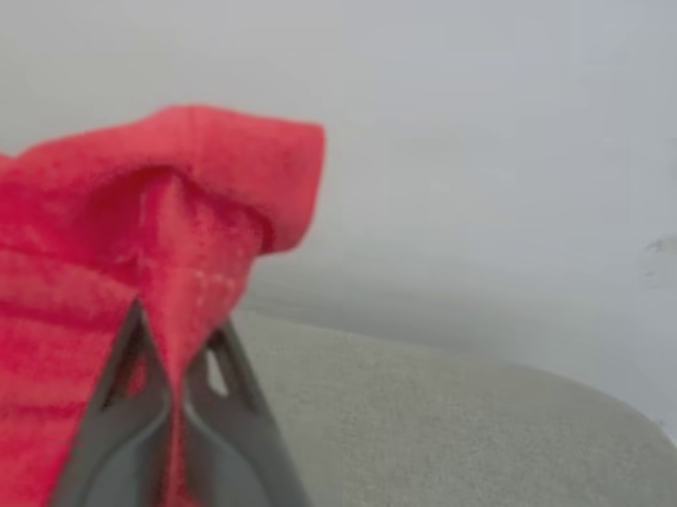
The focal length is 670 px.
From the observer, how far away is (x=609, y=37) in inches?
18.50

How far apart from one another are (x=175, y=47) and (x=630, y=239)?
39.7cm

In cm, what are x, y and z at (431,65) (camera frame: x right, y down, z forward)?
(5.9, -12.7, 47.5)

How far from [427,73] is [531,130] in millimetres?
92

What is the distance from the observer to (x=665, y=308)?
2.208 ft

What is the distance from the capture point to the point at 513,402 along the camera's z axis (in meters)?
0.470

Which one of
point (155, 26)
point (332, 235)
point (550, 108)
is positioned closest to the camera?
point (155, 26)

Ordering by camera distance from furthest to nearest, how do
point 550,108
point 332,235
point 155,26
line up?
1. point 332,235
2. point 550,108
3. point 155,26

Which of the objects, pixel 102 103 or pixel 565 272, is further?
pixel 565 272

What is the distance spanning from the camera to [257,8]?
43.4cm

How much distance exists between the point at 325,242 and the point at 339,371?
0.577 feet

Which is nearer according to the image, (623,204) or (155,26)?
(155,26)

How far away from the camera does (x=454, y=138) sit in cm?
52.1

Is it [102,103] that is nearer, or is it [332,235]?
[102,103]

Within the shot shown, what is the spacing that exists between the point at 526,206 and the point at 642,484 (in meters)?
0.218

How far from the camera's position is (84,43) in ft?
1.443

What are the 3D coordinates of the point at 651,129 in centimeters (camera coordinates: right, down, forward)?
(21.2, -8.6, 52.4)

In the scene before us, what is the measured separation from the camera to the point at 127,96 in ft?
1.547

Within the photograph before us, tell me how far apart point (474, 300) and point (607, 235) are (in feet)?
0.397

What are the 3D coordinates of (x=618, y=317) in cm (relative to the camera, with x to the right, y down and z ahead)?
(24.8, 5.9, 67.8)

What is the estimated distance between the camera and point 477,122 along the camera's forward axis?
511 millimetres

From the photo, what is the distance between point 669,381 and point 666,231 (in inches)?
8.93

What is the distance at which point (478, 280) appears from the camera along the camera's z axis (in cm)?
63.7
